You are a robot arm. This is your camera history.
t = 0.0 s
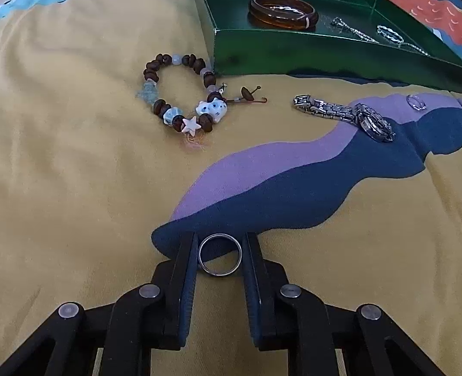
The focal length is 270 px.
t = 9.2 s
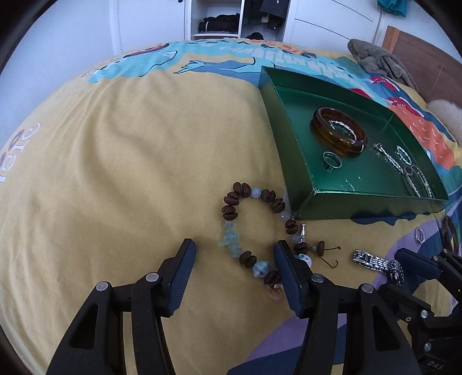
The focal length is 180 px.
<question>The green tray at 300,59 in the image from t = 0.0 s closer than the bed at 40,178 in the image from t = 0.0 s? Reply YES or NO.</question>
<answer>NO</answer>
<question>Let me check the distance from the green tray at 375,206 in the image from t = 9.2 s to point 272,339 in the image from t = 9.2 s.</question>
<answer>approx. 119 mm</answer>
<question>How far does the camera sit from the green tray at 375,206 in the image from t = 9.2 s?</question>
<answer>approx. 106 mm</answer>
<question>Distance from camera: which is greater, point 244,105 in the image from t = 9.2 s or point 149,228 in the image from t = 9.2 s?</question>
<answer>point 244,105 in the image from t = 9.2 s</answer>
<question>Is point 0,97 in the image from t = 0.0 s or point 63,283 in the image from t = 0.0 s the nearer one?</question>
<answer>point 63,283 in the image from t = 0.0 s</answer>
